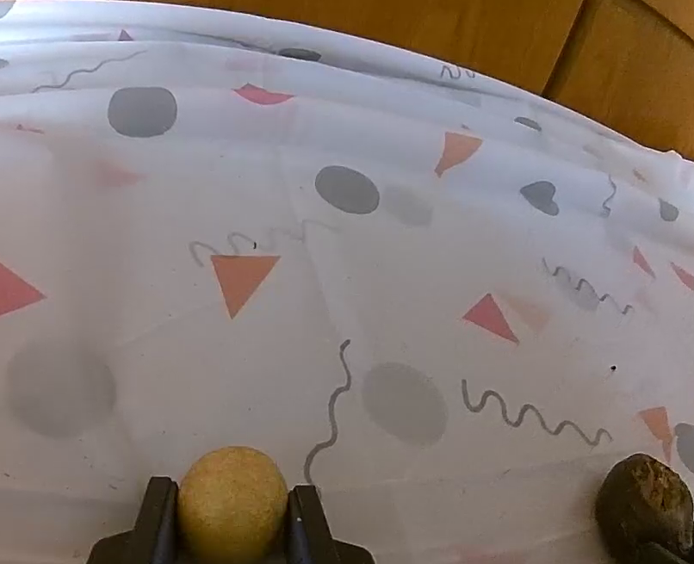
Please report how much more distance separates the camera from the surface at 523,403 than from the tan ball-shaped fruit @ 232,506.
86 mm
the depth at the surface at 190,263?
174 mm
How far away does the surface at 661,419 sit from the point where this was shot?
209 mm
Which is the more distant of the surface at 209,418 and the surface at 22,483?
the surface at 209,418
